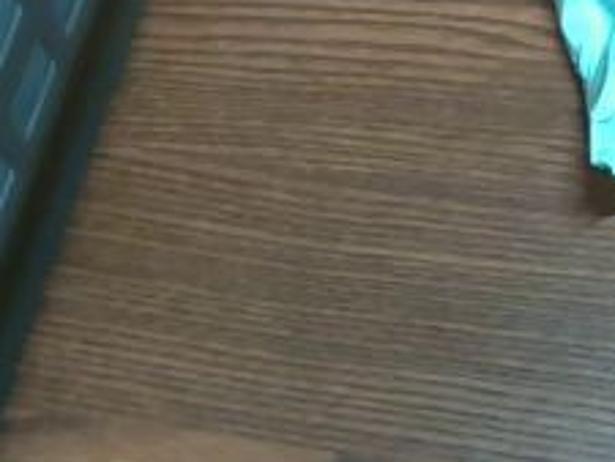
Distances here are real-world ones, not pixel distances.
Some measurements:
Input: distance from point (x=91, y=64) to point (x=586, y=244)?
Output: Around 168 millimeters.
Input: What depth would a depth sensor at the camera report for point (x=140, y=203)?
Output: It's 304 millimeters away.
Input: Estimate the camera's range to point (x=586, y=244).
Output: The depth is 254 millimeters.
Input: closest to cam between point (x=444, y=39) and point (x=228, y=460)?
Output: Pretty sure it's point (x=228, y=460).
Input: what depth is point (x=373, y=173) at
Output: 286 millimeters, roughly.
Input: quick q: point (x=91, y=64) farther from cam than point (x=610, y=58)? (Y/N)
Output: Y
